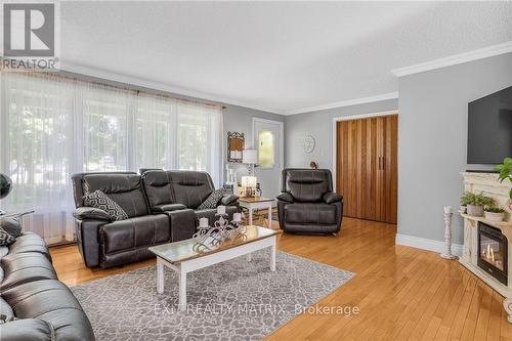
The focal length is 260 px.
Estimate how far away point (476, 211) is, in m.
2.613
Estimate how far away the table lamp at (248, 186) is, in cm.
457.4
